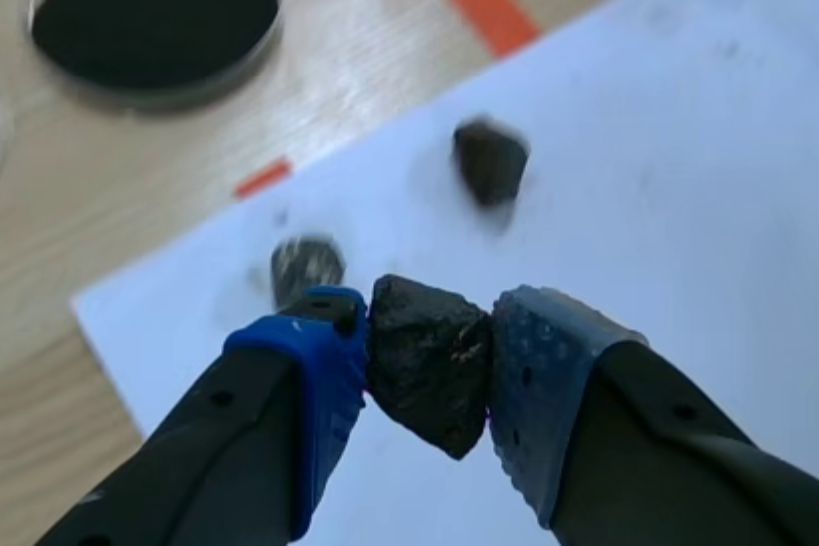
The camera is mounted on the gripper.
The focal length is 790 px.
### I want to know how far the dark grey mineral at column 308, row 261 is from the camera. (in cm) Answer in a sentence.
The z-distance from the camera to the dark grey mineral at column 308, row 261 is 21.6 cm.

### Which is nearer in depth, the small dark mineral at column 428, row 339 or the white paper at column 748, row 185? Answer in a sentence.
Between the small dark mineral at column 428, row 339 and the white paper at column 748, row 185, the lens is nearest to the small dark mineral.

### What would you say the width of the small dark mineral at column 428, row 339 is, in cm? Answer in a sentence.
The physical width of the small dark mineral at column 428, row 339 comes out to 2.2 cm.

